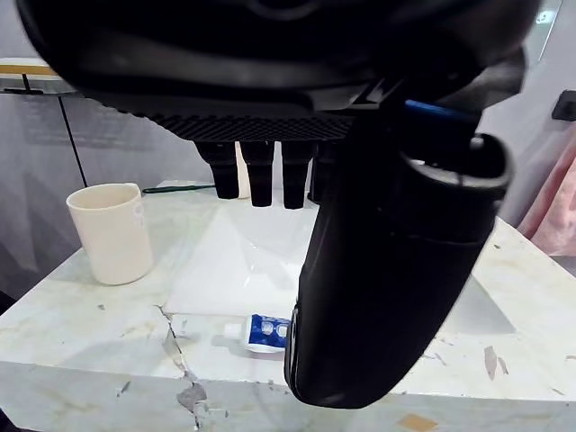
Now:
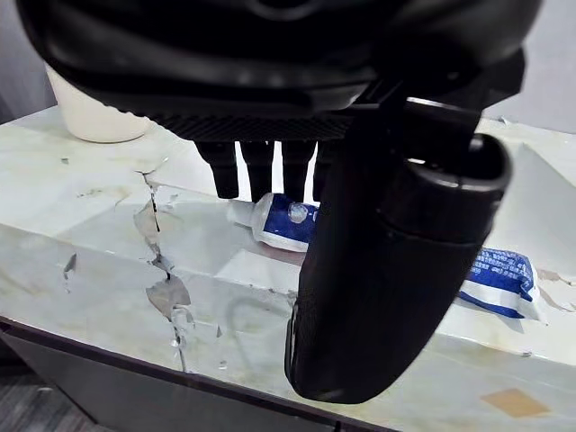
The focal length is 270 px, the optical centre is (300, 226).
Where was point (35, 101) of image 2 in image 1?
[23, 221]
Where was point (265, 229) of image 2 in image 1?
[249, 342]
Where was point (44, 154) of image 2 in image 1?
[84, 304]
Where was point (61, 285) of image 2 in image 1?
[113, 402]
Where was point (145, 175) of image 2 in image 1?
[161, 308]
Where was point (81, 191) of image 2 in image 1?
[121, 331]
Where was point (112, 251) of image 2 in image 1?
[155, 374]
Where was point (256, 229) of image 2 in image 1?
[243, 341]
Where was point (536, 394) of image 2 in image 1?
[427, 415]
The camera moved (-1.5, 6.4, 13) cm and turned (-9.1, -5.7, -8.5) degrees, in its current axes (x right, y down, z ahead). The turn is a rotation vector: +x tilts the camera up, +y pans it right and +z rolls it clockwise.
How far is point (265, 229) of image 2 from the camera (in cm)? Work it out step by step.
In image 1: (249, 342)
Lens distortion: small
Corrected for the turn = (249, 342) rotated by (9.1, 5.7, 8.5) degrees = (266, 287)
Disparity in y = 287 − 229 = 58 px
Pixels from centre = 287 − 226 = 61 px
Depth = (focal length × move down − pixels from centre × move ahead) / disparity = (270 × 6.4 − 61 × 13) / 58 = (1728 − 793) / 58 = 935 / 58 = 16.1 cm
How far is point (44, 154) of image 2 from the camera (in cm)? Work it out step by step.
In image 1: (84, 304)
Lens distortion: small
Corrected for the turn = (84, 304) rotated by (9.1, 5.7, 8.5) degrees = (124, 228)
Disparity in x = 124 − 44 = 80 px
Pixels from centre = 124 − 300 = -176 px
Depth = (focal length × move right − pixels from centre × move ahead) / disparity = (270 × (-1.5) − (-176) × 13) / 80 = (-405 − (-2288)) / 80 = 1883 / 80 = 23.5 cm
